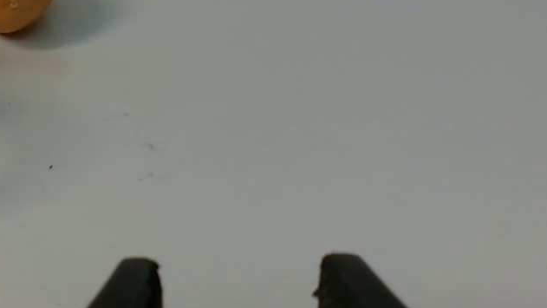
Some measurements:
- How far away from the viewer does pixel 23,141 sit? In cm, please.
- 38.6 centimeters
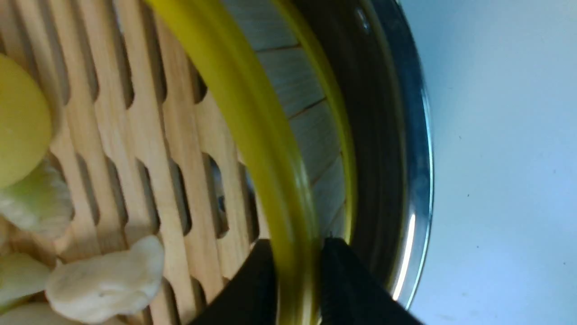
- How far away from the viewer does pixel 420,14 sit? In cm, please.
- 18.1 centimeters
